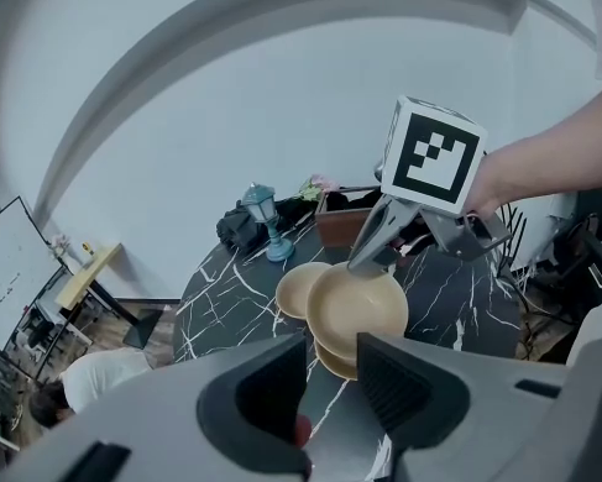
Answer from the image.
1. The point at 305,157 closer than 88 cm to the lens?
yep
